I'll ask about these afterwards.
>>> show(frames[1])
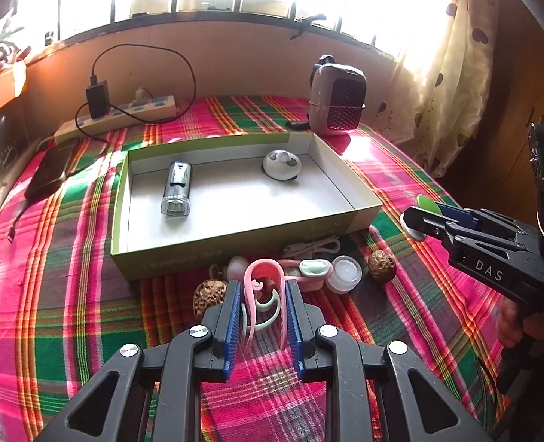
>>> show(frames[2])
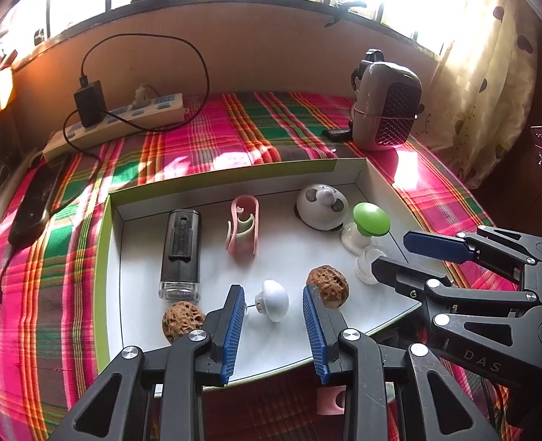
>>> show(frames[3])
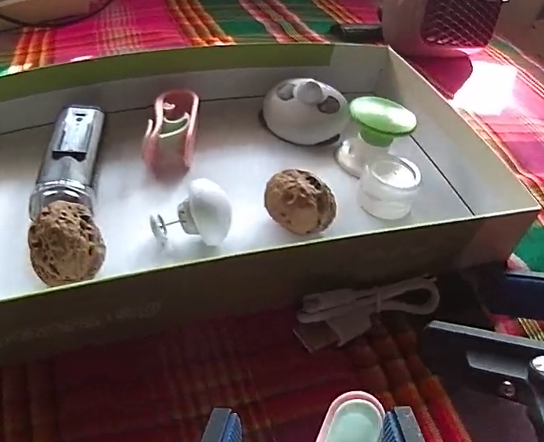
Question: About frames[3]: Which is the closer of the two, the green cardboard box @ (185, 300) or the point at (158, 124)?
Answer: the green cardboard box @ (185, 300)

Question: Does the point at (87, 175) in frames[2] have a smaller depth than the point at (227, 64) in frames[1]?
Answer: yes

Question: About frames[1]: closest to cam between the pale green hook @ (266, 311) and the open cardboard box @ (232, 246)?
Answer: the pale green hook

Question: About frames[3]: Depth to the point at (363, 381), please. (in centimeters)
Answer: 15.6 centimetres

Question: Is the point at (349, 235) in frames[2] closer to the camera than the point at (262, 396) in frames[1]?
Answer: no

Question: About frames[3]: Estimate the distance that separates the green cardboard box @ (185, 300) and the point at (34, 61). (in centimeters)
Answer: 24.3 centimetres

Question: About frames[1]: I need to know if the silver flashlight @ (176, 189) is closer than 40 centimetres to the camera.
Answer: yes

